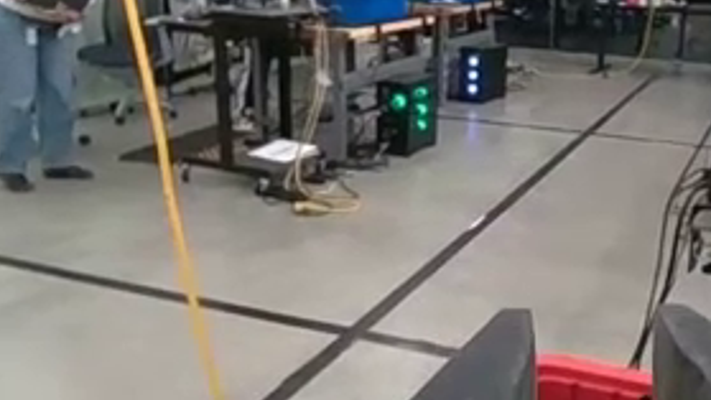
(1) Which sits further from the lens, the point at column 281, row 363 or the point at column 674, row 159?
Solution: the point at column 674, row 159
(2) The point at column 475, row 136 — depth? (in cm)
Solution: around 572 centimeters
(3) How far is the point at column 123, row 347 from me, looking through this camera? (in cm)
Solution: around 301 centimeters
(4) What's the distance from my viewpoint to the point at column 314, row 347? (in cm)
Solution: around 300 centimeters
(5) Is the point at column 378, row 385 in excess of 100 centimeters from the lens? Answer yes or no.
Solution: yes
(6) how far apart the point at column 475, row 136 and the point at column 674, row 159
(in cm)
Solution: around 137 centimeters
